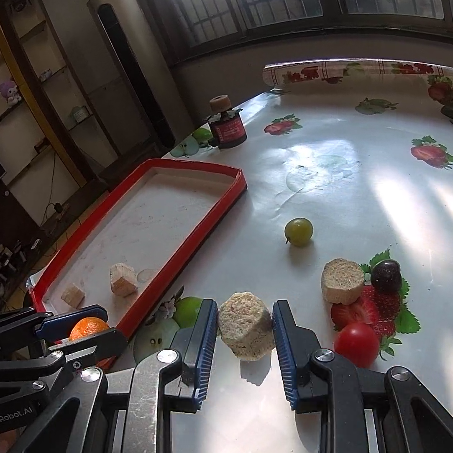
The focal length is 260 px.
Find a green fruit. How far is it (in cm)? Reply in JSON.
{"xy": [300, 229], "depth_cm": 23.4}
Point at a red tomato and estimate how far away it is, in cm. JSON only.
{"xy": [356, 342], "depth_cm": 14.6}
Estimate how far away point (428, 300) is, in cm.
16.6
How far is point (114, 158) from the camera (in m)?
1.901
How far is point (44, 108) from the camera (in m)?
1.289
